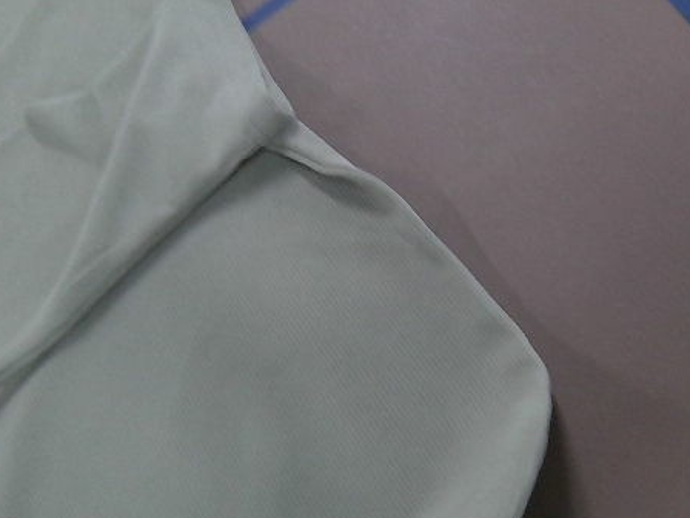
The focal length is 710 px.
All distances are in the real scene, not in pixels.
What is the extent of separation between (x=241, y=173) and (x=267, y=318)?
0.08m

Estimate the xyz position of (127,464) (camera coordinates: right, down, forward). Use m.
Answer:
(-0.110, 0.104, 0.364)

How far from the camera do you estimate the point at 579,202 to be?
32.5cm

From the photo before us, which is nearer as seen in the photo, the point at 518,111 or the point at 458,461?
the point at 458,461

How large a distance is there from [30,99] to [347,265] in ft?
0.77

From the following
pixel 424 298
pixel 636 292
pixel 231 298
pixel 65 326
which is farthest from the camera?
pixel 65 326

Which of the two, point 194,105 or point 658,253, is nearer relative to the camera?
point 658,253

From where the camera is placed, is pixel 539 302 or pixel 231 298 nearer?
pixel 539 302

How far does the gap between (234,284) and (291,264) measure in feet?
0.11

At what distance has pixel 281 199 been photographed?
0.38m

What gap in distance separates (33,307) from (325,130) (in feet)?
0.63

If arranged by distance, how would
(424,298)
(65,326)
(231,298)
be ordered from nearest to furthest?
(424,298), (231,298), (65,326)

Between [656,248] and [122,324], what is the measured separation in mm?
272

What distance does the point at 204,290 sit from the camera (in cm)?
37.8

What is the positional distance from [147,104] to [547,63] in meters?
0.22

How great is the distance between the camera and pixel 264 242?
0.37m

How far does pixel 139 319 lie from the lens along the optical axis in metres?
0.39

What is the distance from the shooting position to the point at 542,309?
318 mm

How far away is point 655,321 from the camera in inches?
11.82

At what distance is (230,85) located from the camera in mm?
406

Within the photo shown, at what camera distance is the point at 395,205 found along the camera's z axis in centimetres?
35.6

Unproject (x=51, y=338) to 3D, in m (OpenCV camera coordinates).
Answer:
(-0.160, 0.044, 0.401)

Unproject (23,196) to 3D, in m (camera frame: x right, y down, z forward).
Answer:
(-0.186, -0.036, 0.432)
